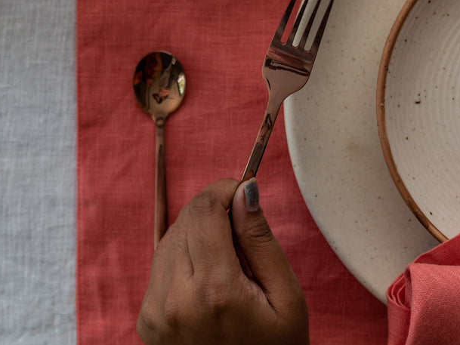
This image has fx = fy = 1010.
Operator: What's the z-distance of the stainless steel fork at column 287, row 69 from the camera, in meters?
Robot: 0.502 m.
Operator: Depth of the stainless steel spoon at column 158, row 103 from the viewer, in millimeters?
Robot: 542 mm.
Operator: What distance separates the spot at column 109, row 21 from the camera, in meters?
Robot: 0.545 m.
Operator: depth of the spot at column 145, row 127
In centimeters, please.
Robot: 54.6 cm.
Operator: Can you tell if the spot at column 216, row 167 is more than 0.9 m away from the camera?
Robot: No.
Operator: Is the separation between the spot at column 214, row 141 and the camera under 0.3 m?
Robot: No.
